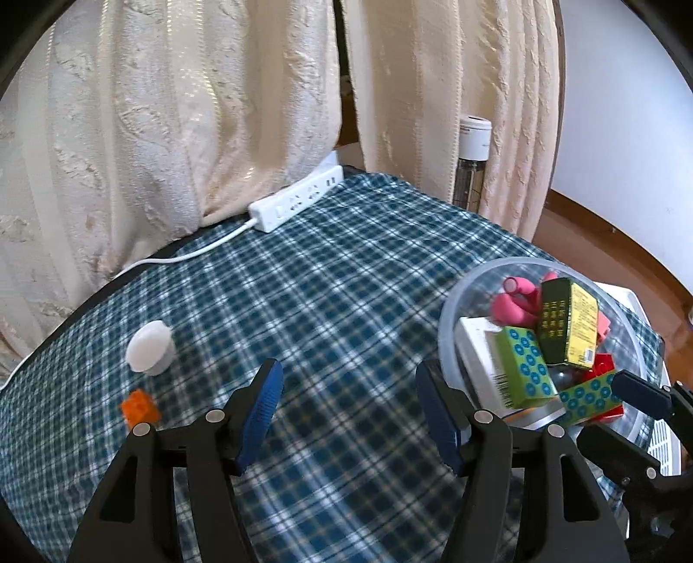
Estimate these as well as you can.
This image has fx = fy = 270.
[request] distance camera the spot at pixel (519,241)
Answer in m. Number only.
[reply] 0.305
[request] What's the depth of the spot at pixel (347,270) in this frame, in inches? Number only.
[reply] 11.6
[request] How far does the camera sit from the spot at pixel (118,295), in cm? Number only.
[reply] 31.8
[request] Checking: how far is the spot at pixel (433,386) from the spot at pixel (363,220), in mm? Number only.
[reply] 308
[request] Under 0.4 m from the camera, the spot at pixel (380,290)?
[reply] Yes
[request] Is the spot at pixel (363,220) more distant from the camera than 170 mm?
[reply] Yes
